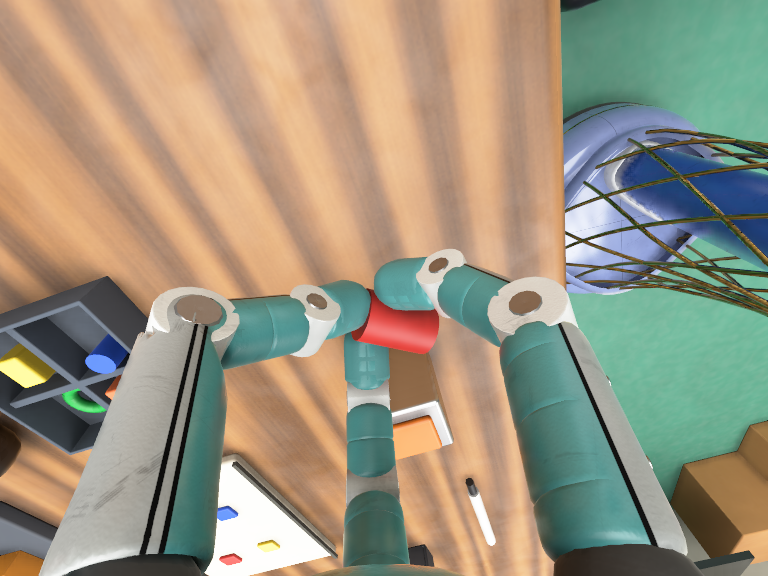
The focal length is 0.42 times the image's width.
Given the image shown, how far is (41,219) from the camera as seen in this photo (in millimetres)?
204

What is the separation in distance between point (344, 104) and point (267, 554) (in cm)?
54.7

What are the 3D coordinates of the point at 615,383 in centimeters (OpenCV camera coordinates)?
(117.5, 48.5, 172.8)

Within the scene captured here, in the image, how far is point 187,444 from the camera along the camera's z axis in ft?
0.177

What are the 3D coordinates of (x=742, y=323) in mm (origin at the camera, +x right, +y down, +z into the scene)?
(1652, 164, 1568)

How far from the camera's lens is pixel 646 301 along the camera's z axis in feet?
4.727

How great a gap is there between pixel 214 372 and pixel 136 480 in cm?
2.2

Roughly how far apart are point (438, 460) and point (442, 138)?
343 millimetres

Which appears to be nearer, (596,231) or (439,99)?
(439,99)

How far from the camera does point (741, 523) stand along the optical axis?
6.406 ft

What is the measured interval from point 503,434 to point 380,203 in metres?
0.295

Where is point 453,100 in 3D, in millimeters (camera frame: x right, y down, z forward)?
(39, -104, 189)

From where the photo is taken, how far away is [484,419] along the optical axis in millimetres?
353

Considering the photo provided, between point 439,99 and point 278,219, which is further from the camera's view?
point 278,219

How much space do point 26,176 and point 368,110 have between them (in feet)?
0.640

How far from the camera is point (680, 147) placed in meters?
0.888

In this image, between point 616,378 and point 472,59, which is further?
point 616,378

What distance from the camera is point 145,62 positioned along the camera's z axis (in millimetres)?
168

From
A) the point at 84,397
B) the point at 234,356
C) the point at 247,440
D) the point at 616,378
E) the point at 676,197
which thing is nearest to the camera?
the point at 234,356

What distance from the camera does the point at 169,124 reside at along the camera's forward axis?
0.183 m

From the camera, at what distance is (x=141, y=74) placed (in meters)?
0.170

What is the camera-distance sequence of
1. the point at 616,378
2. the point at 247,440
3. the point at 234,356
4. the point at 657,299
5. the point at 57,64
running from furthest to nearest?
the point at 616,378
the point at 657,299
the point at 247,440
the point at 57,64
the point at 234,356

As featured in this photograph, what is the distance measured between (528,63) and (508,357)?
182mm
